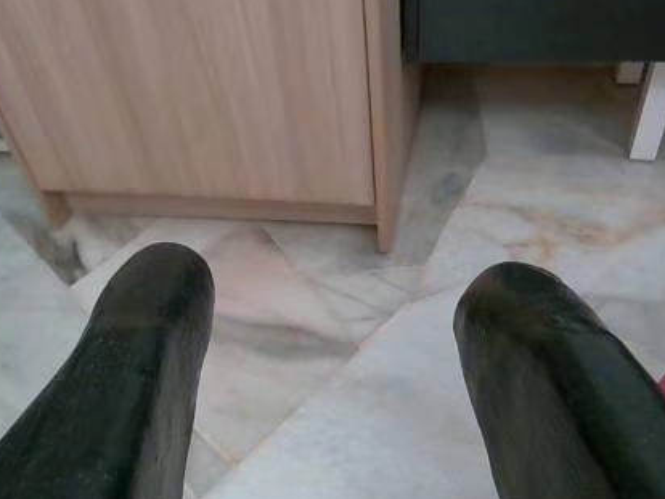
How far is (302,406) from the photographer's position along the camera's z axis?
0.788 m

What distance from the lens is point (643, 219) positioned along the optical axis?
0.980 meters

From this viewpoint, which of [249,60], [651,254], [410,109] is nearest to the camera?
[249,60]

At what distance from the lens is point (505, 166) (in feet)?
3.600

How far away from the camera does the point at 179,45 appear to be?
0.791 m

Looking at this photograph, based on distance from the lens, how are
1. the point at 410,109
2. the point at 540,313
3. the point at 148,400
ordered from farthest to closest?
the point at 410,109 > the point at 540,313 > the point at 148,400

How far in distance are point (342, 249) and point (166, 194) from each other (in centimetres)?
28.1

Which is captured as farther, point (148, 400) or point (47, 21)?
point (47, 21)

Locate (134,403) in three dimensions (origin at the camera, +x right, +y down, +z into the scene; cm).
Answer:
(-2.0, 1.5, 6.2)

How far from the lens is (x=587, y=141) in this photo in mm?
1129

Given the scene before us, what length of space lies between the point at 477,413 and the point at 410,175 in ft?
3.321

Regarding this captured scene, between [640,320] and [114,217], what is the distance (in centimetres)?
81.5

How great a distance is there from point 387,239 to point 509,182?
0.830ft

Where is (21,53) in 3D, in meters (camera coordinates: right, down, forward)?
(-0.415, -0.262, 0.839)

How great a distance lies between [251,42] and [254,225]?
0.343 metres

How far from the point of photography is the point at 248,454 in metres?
0.746

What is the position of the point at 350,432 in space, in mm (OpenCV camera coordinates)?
(21, 216, 758)

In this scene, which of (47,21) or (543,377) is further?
(47,21)

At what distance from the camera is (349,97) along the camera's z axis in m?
0.800

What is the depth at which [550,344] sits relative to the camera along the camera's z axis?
7.8 centimetres

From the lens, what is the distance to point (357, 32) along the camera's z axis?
739 millimetres

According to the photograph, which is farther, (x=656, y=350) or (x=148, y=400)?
(x=656, y=350)

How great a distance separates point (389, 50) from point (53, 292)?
0.608m
